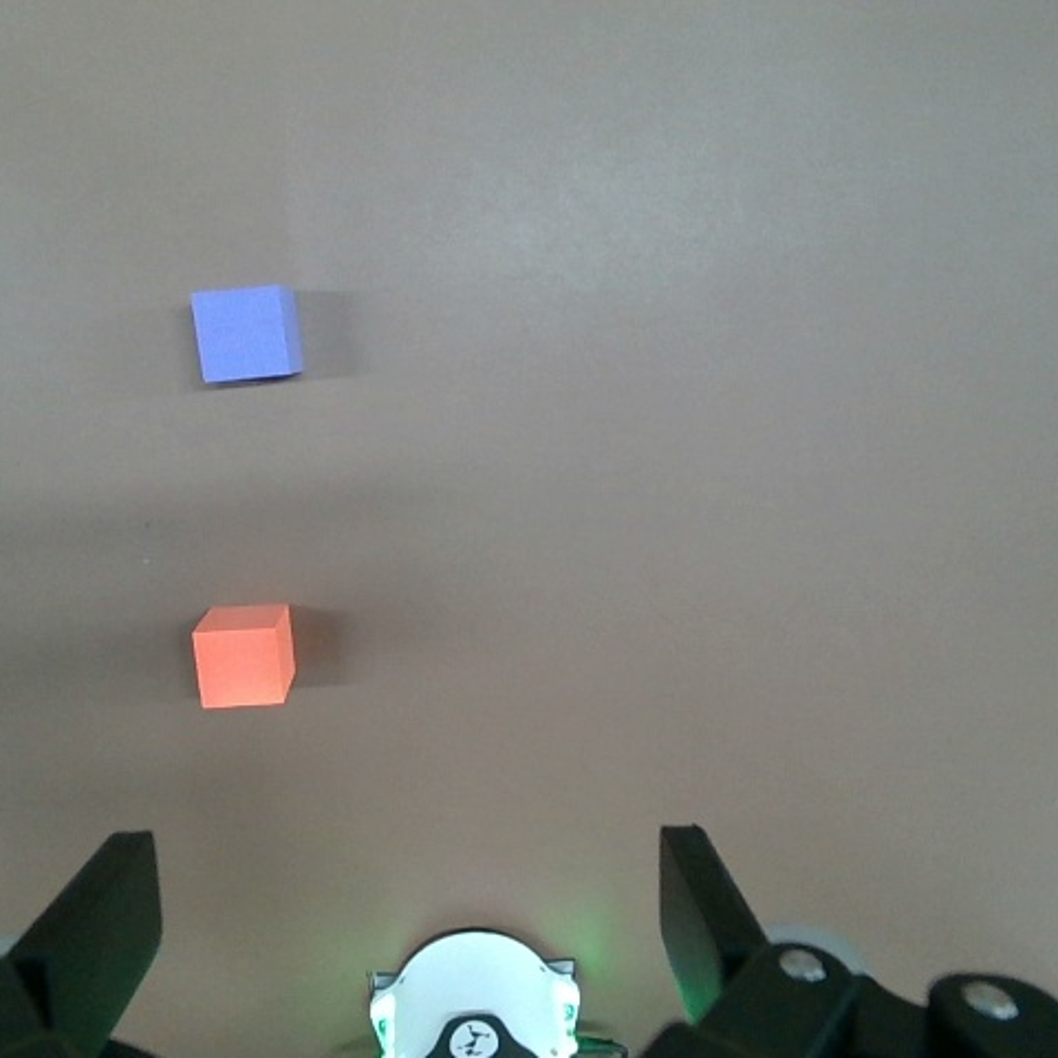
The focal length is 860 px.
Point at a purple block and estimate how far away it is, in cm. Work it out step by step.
Location: (245, 336)
Opposite edges: (242, 286), (253, 383)
Apparent span = sqrt((253 - 242)^2 + (383 - 286)^2) = 98 px
Real span ≈ 6.3 cm
Depth = focal length * real span / apparent span = 860 * 6.3 / 98 = 55.3 cm
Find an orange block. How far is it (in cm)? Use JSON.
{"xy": [243, 655], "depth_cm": 62.9}
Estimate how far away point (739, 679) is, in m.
0.702
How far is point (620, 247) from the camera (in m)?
0.620
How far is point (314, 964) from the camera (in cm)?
76.1
